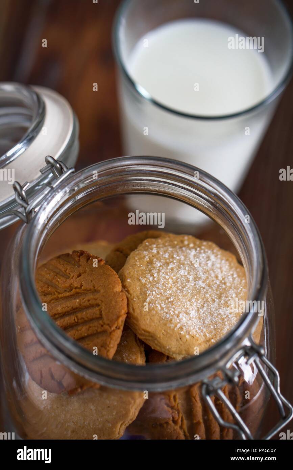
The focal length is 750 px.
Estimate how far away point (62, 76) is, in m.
0.53
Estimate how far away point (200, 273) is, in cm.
32.7
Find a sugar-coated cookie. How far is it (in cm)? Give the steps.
Location: (181, 294)
Edges: (120, 270), (240, 316)
Size in the image = √((240 − 120)² + (316 − 270)²) = 129 px
Physical size ≈ 5.4 cm
Distance from the camera = focal length × physical size / size in the image = 750 × 5.4 / 129 = 31.4 cm
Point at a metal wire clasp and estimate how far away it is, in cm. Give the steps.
Location: (50, 184)
Edges: (15, 214), (63, 162)
Size in the image = √((63 − 15)² + (214 − 162)²) = 71 px
Physical size ≈ 3.1 cm
Distance from the camera = focal length × physical size / size in the image = 750 × 3.1 / 71 = 32.7 cm
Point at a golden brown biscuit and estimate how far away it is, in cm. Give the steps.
Location: (75, 314)
Edges: (47, 390), (95, 257)
Size in the image = √((95 − 47)² + (390 − 257)²) = 141 px
Physical size ≈ 5.8 cm
Distance from the camera = focal length × physical size / size in the image = 750 × 5.8 / 141 = 30.9 cm
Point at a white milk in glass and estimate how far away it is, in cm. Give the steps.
Location: (200, 93)
Edges: (192, 220), (197, 20)
Size in the image = √((197 − 192)² + (220 − 20)²) = 200 px
Physical size ≈ 12.0 cm
Distance from the camera = focal length × physical size / size in the image = 750 × 12.0 / 200 = 45.0 cm
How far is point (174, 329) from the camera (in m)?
0.30
